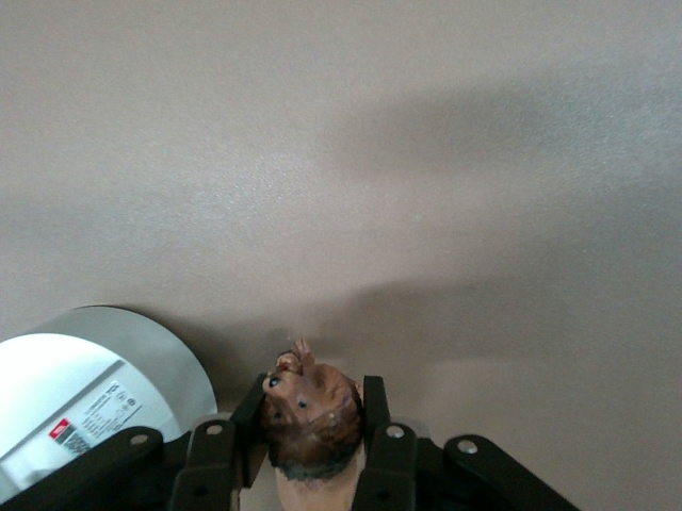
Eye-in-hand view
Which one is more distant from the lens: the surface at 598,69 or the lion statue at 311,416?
The more distant is the surface at 598,69.
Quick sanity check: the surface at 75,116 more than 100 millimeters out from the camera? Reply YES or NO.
YES
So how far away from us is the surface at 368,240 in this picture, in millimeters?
Depth: 195 millimeters.
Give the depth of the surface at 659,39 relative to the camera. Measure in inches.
Roughly 6.6 inches from the viewpoint.
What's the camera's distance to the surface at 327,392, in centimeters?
12.4 centimeters.
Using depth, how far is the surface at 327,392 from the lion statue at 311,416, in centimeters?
My estimate is 0.9 centimeters.
